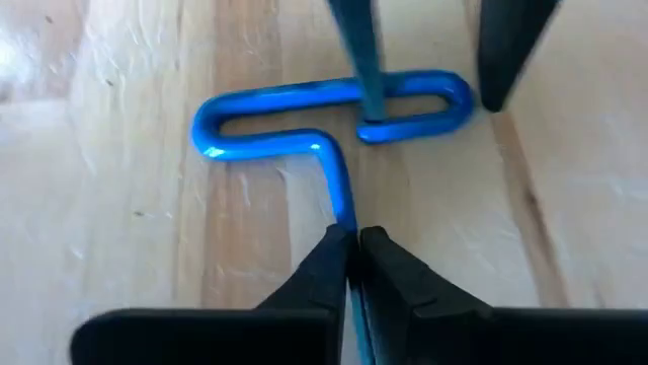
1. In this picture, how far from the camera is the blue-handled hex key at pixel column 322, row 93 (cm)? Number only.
11
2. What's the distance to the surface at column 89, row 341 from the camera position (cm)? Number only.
3
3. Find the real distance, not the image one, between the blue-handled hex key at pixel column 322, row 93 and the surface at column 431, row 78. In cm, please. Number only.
4
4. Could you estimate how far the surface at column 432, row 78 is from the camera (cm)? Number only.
11
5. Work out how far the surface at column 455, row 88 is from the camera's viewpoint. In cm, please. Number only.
11
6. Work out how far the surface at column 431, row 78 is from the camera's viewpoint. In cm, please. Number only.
11
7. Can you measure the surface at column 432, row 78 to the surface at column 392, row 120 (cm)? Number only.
2
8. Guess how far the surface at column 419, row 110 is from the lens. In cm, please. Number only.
11
